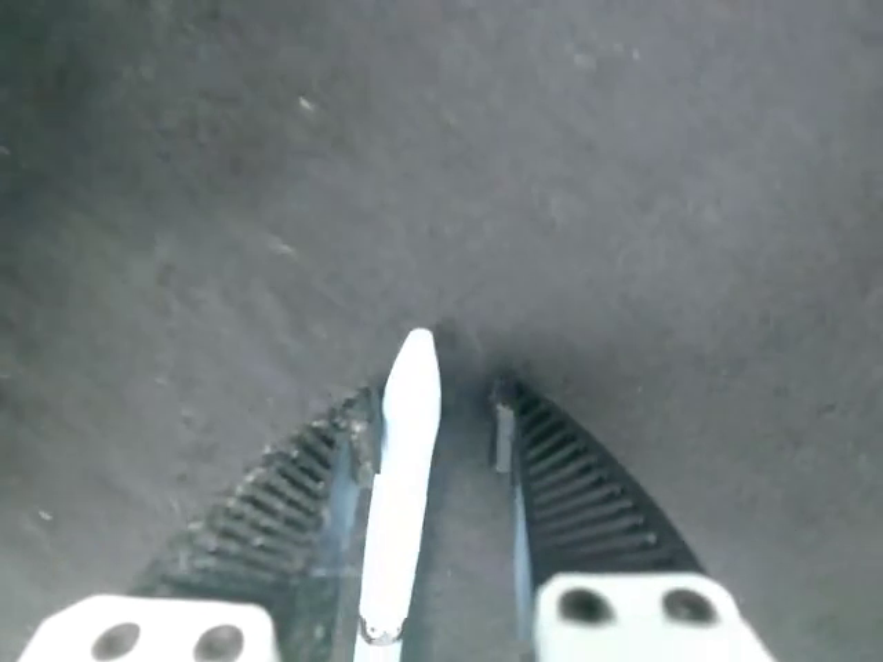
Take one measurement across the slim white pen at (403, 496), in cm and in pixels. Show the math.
True span: about 1.2 cm
Endpoints: (371, 492), (426, 499)
Apparent span = sqrt((426 - 371)^2 + (499 - 492)^2) = 55 px
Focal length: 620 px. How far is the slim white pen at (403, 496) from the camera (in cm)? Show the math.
Distance = focal length * true span / apparent span = 620 * 1.2 / 55 = 13.5 cm
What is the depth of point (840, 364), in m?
0.12
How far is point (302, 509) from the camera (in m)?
0.09
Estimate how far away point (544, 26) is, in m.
0.10
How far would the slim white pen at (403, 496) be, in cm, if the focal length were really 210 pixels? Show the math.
Distance = focal length * true span / apparent span = 210 * 1.2 / 55 = 4.6 cm
